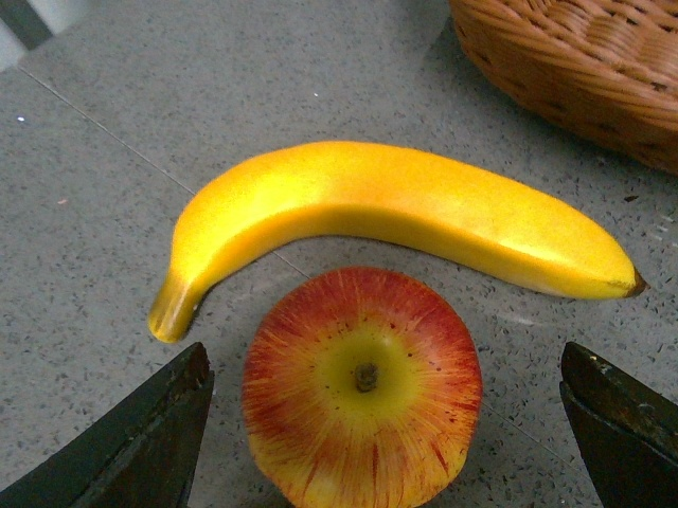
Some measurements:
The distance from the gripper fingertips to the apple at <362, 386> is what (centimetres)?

1.2 cm away.

